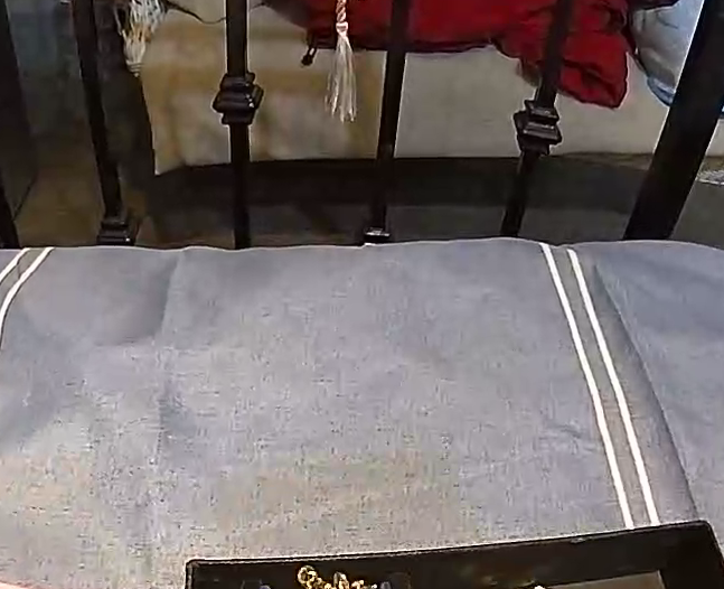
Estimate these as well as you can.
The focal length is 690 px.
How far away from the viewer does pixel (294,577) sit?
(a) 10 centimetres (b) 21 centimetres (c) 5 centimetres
(b) 21 centimetres

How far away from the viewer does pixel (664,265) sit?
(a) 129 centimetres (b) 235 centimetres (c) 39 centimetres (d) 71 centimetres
(c) 39 centimetres

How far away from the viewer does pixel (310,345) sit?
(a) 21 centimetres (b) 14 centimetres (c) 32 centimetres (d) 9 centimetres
(c) 32 centimetres

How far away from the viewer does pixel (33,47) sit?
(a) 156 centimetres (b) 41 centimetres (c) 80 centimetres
(a) 156 centimetres

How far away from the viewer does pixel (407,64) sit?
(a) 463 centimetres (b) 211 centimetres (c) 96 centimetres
(c) 96 centimetres

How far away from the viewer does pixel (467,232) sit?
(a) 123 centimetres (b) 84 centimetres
(a) 123 centimetres

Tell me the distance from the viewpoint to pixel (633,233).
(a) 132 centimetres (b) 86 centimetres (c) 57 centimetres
(c) 57 centimetres

